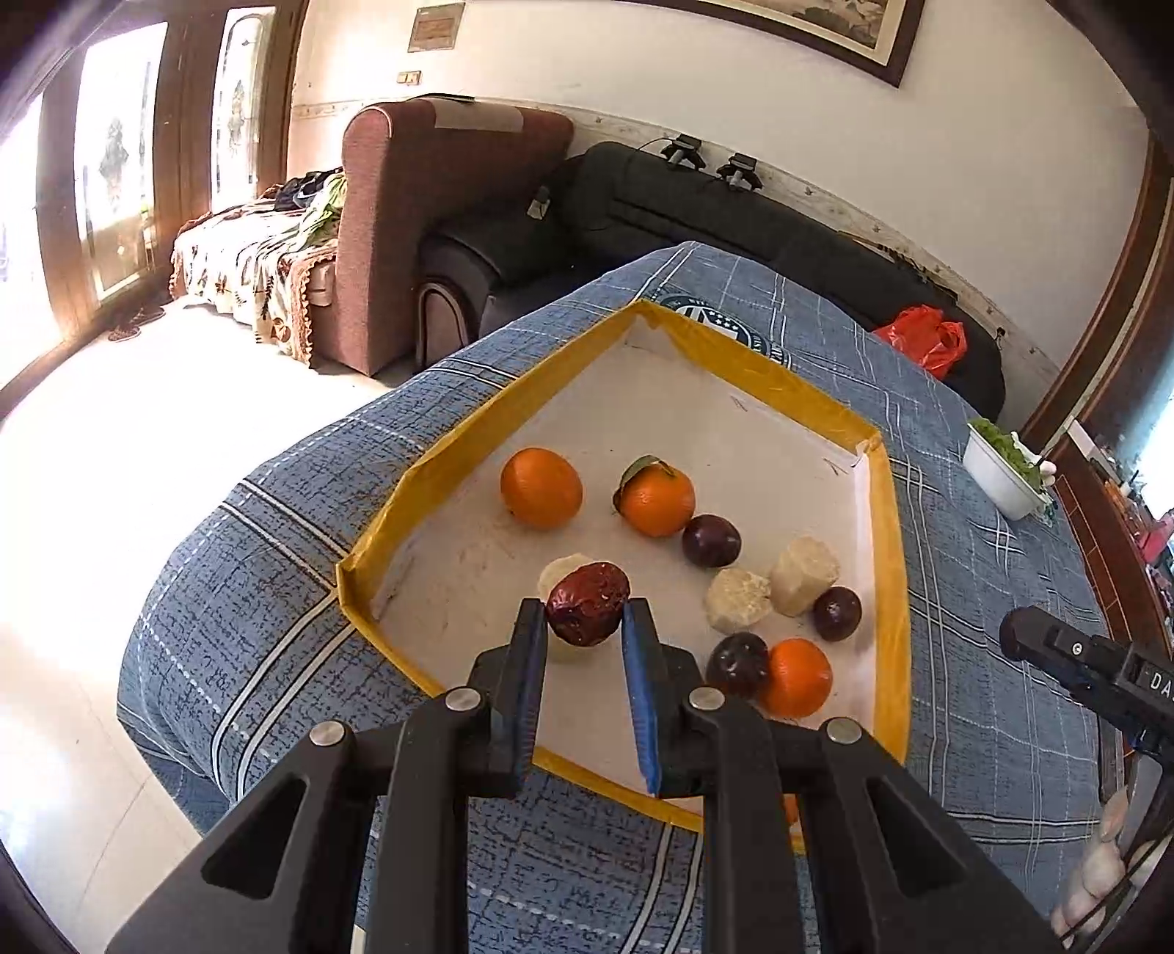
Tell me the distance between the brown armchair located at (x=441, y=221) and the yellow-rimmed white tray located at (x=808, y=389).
The distance from the brown armchair to the yellow-rimmed white tray is 1.29 meters.

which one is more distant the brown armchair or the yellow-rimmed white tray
Between the brown armchair and the yellow-rimmed white tray, the more distant from the lens is the brown armchair.

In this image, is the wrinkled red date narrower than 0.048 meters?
Yes

